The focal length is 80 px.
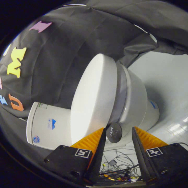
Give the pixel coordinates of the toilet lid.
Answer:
(93, 96)

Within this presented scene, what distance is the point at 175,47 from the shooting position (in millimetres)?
310

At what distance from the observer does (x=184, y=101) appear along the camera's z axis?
0.781 ft

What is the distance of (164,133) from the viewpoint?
28.1 cm

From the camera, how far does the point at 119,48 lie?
0.726 m

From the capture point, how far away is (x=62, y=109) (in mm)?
587

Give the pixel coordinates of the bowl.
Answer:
[135, 102]

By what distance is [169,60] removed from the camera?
37.9 centimetres

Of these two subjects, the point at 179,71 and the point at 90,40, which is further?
the point at 90,40

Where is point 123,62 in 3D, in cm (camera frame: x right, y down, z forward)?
(30.8, -41.2, 84.6)

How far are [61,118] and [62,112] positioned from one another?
2.45 inches

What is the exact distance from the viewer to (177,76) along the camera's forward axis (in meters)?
0.314

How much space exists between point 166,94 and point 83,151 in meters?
0.524

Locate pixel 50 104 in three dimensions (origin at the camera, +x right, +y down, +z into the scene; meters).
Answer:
(-0.664, 0.162, 1.117)

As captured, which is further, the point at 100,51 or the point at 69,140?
the point at 100,51

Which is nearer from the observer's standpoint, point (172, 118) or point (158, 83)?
point (172, 118)

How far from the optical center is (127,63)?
827 mm

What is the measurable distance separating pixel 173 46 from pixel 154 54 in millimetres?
219

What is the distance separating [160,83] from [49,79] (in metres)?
1.060
